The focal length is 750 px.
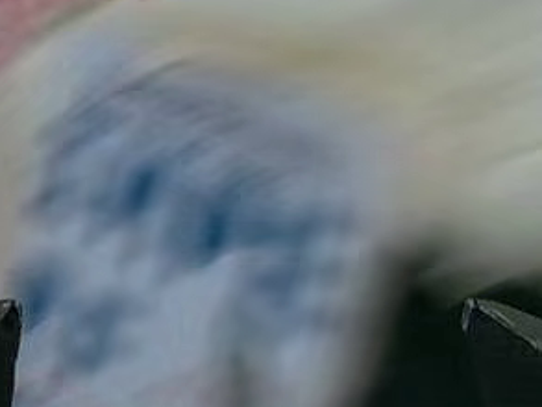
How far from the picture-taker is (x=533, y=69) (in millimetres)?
232

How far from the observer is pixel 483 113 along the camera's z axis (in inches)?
9.25

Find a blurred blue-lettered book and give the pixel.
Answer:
[182,352]

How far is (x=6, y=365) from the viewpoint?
0.318 ft

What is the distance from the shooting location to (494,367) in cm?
10.7

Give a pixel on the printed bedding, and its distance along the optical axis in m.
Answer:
(513, 15), 0.234 m

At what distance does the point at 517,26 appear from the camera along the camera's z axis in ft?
0.766
